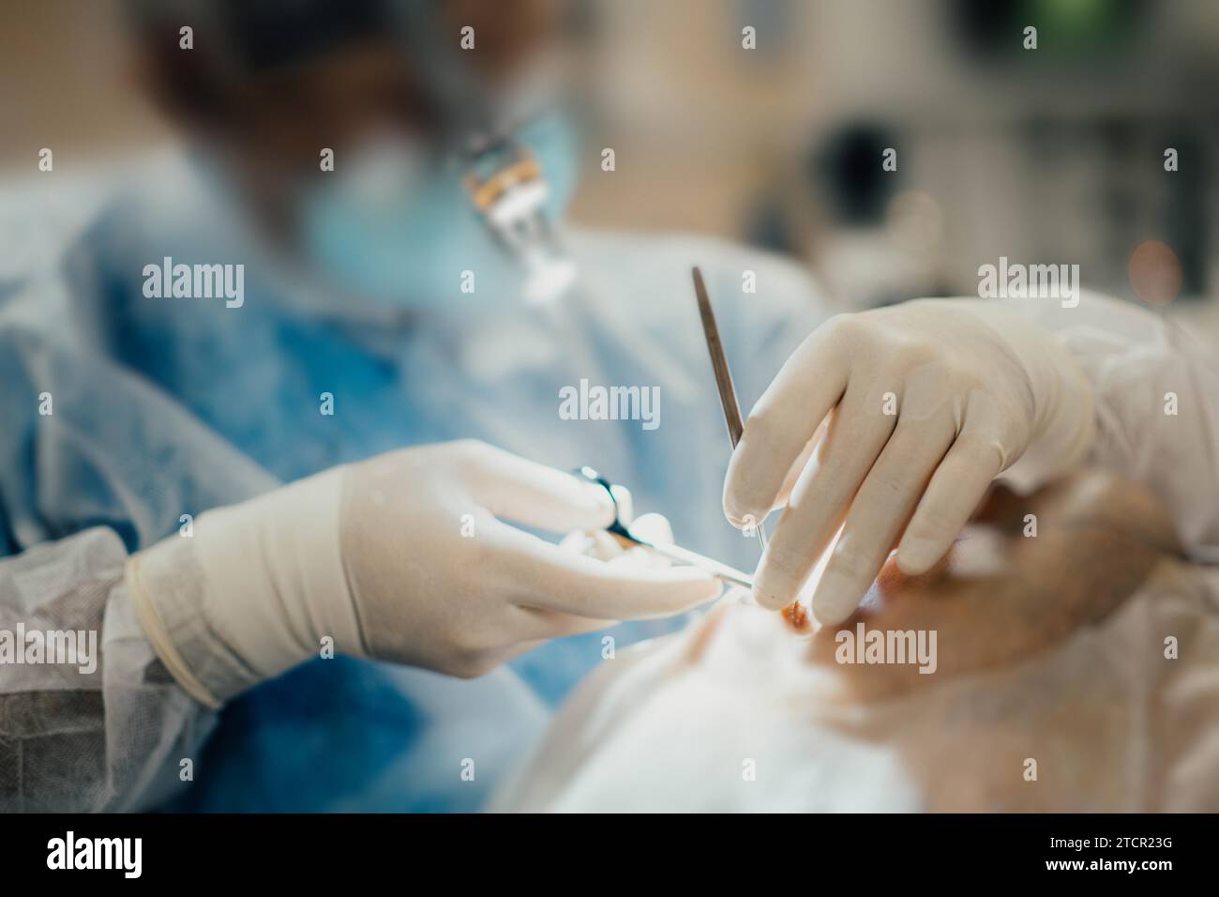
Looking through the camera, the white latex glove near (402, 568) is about 618 mm away.
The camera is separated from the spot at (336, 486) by 630 mm.
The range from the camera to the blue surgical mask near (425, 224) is 670 mm.
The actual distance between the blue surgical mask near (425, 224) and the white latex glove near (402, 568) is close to 170 mm.
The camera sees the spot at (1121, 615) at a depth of 632 mm.
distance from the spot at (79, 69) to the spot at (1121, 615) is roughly 552 mm
